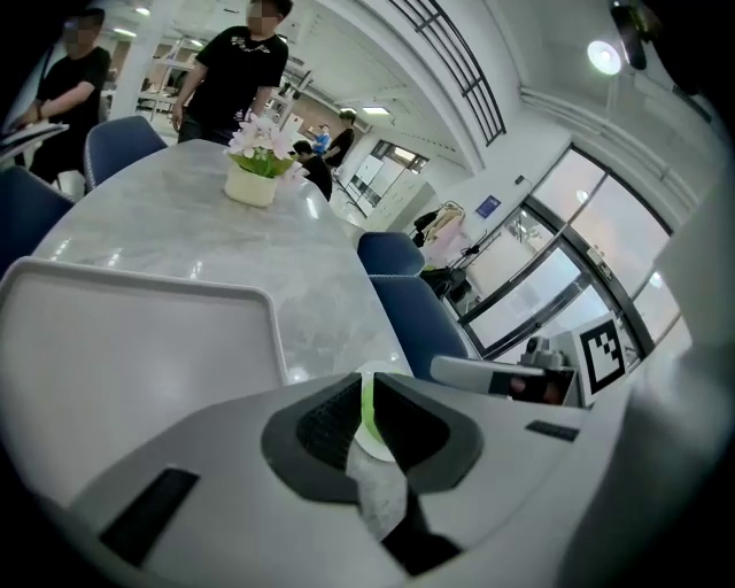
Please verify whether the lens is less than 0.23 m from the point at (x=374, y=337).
no
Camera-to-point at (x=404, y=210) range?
approx. 3.66 m
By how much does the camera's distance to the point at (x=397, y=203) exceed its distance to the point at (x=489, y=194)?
approx. 1.03 m
